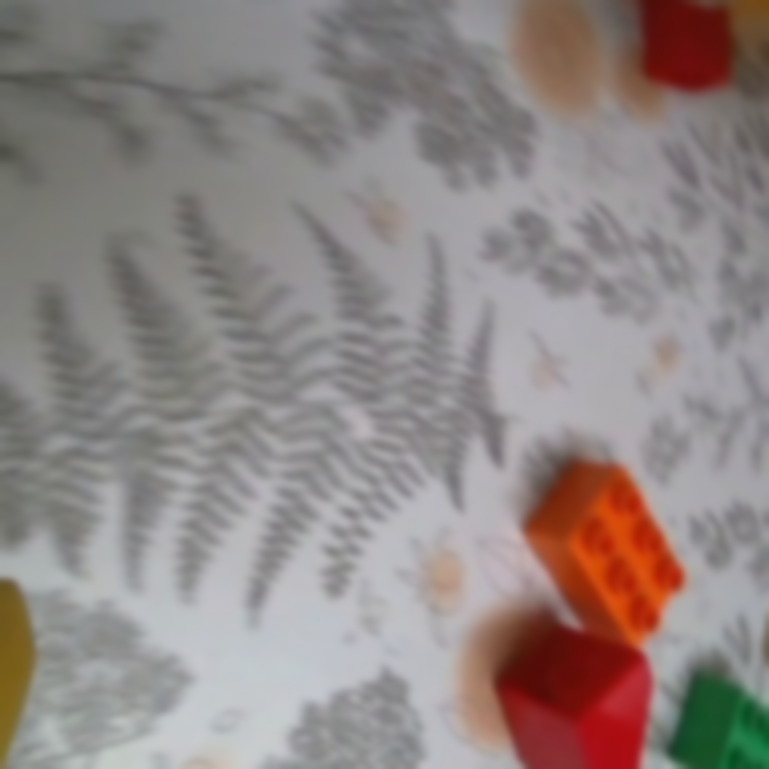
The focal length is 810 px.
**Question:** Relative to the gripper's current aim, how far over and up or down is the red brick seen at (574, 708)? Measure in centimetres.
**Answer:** 4.8 centimetres to the right / 11.5 centimetres down.

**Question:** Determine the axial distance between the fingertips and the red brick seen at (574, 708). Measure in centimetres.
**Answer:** About 7.6 centimetres.

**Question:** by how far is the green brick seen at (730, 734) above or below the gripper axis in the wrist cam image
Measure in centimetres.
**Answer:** 17.1 centimetres down.

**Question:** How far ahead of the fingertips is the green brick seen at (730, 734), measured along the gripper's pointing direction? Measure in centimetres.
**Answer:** About 11.0 centimetres.

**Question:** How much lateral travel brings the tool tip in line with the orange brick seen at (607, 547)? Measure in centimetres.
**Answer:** 6.1 centimetres to the right.

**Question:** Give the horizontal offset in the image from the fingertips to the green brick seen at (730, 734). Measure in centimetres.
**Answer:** 11.3 centimetres to the right.

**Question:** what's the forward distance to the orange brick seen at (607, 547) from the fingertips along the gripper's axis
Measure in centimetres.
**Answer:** About 11.0 centimetres.

